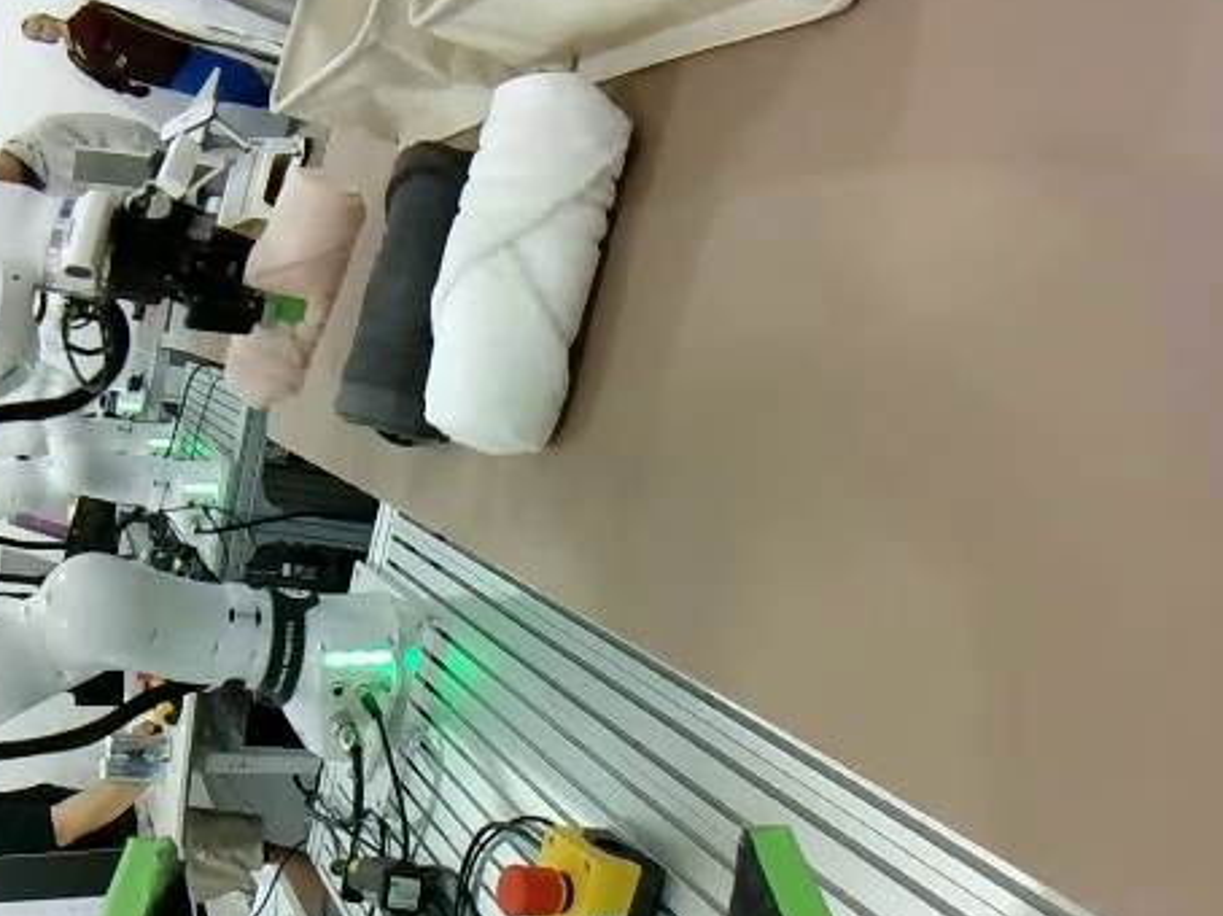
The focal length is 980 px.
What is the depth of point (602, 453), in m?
0.523
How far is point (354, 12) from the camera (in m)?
0.788
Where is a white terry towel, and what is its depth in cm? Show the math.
Pixel: (521, 254)
Edges: (448, 243), (592, 279)
Size in the image = √((592 - 448)² + (279 - 243)²) = 148 px
Actual size ≈ 8.3 cm
Depth = focal length × actual size / size in the image = 980 × 8.3 / 148 = 55.0 cm
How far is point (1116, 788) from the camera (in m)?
0.252
